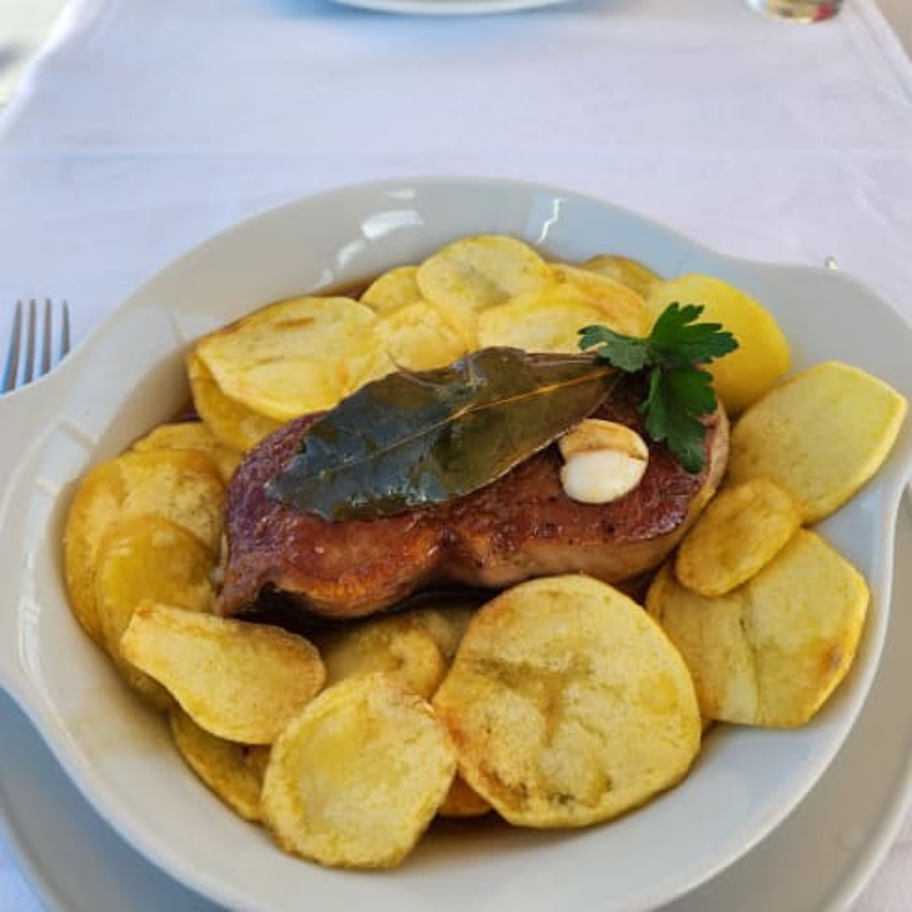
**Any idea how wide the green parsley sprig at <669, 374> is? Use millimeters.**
roughly 40 millimetres

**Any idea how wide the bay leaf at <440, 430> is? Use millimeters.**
roughly 33 millimetres

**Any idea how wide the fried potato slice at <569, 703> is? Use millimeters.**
roughly 59 millimetres

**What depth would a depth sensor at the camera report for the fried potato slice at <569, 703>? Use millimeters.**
roughly 357 millimetres

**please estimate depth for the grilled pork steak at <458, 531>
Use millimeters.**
roughly 385 millimetres

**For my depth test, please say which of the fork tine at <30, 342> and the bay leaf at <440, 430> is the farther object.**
the fork tine

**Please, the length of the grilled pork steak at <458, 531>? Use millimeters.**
roughly 124 millimetres

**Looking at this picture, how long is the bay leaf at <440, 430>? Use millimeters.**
roughly 95 millimetres

